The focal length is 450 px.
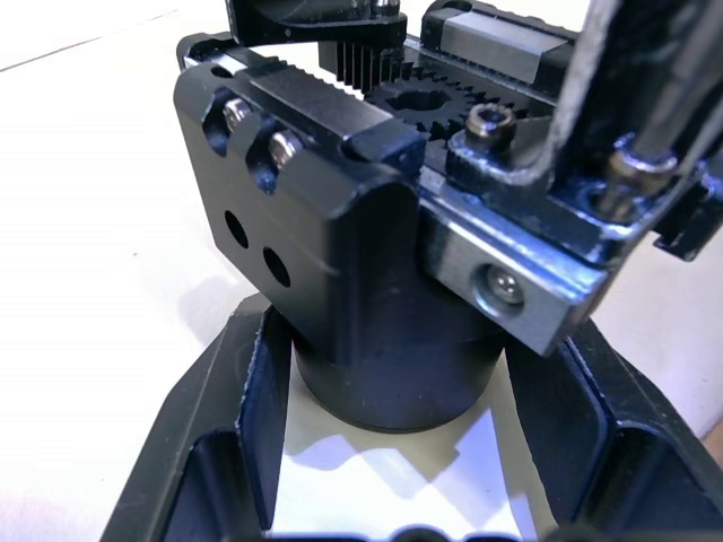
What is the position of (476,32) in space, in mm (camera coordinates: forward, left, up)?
(70, -18, 37)

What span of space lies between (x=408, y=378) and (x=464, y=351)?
0.010m

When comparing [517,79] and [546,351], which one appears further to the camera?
[517,79]

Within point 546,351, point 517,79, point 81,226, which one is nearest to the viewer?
point 546,351

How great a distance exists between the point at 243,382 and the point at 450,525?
49 mm

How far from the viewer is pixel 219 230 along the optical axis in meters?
0.070

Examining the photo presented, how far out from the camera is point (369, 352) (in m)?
0.062

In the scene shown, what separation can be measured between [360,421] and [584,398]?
43mm

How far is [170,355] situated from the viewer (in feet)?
0.332

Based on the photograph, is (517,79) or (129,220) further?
(129,220)

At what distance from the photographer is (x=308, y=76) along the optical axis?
0.064 meters

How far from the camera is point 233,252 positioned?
0.230 ft

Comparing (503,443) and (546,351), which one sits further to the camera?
(503,443)

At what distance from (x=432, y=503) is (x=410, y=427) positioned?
0.56 inches

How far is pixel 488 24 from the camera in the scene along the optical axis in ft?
0.234

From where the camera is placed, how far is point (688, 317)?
0.116m

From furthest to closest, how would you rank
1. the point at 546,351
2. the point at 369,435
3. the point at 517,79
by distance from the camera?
the point at 369,435
the point at 517,79
the point at 546,351

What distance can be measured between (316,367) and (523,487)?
1.90 inches

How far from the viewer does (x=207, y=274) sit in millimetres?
119

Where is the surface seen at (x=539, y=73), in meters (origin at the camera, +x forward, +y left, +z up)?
(0.065, -0.026, 0.029)

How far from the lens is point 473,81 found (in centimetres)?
7.3

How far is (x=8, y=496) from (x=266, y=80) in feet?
0.283

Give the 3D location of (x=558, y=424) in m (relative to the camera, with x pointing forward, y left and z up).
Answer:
(0.069, -0.031, -0.024)
